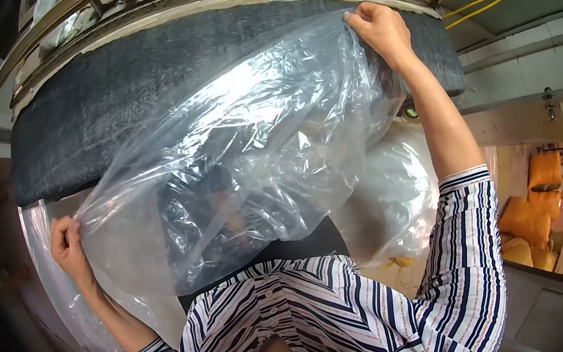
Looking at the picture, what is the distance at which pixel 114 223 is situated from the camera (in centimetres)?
49.1

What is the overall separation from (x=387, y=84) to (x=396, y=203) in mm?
572

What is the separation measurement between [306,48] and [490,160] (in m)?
3.357

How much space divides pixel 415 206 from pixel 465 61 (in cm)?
114.6

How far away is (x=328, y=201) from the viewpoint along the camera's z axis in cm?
39.8

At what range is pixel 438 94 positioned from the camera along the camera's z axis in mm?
216

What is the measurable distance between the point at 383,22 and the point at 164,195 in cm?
49.8

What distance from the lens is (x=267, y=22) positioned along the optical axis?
261mm

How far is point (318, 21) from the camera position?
0.892 ft

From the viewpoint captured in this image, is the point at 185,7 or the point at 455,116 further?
the point at 185,7

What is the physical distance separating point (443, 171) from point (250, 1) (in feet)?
1.275

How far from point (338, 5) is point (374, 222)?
2.445ft

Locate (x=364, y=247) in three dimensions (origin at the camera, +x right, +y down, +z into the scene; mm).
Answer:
(328, 296, 800)

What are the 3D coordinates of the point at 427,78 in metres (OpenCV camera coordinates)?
(0.192, -0.127, 0.217)

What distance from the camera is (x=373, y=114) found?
0.312m

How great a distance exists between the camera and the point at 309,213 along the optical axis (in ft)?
1.296

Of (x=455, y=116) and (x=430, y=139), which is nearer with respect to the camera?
(x=455, y=116)

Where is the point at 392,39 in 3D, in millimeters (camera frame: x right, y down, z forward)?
(148, -184, 223)

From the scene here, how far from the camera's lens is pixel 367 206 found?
0.826m

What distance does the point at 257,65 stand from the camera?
0.856 feet
